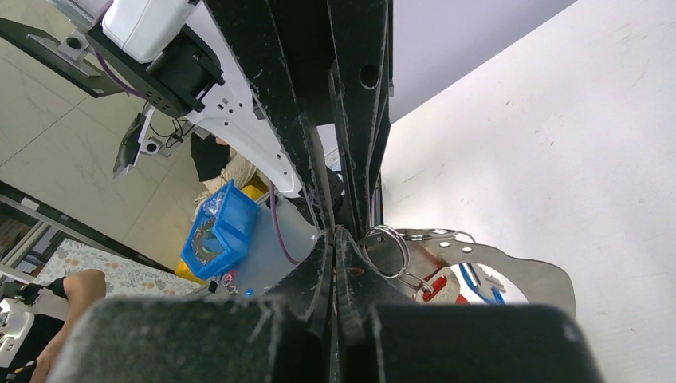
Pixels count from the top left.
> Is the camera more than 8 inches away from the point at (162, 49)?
Yes
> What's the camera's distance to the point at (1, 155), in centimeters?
212.6 centimeters
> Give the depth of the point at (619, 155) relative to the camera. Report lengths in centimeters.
37.7 centimeters
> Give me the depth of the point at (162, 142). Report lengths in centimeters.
93.1 centimeters
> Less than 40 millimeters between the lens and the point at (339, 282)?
No
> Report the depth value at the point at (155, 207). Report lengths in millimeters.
2709 millimeters
